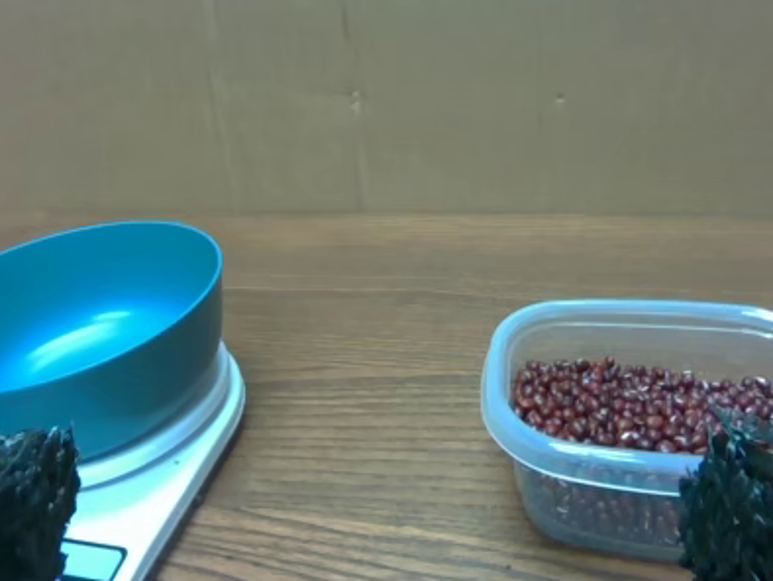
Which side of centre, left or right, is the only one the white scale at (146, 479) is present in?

left

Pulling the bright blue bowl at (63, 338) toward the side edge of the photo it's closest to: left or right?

left

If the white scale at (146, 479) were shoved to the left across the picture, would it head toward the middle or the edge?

the edge

